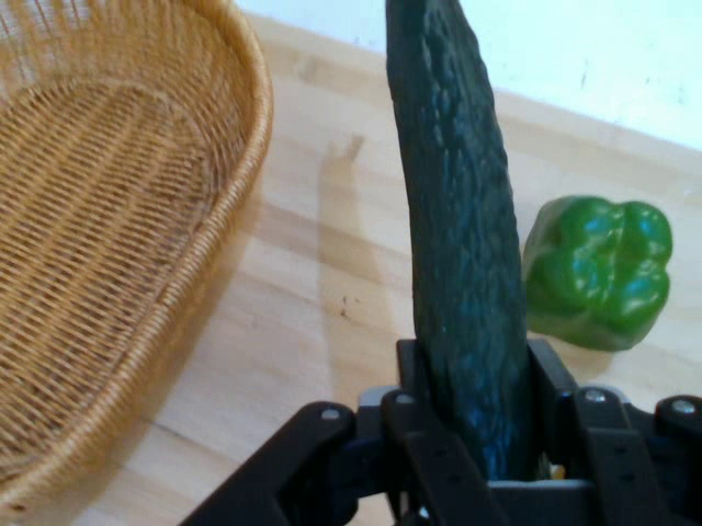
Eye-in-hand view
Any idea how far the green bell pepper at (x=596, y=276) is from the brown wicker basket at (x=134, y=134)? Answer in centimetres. around 28.8 centimetres
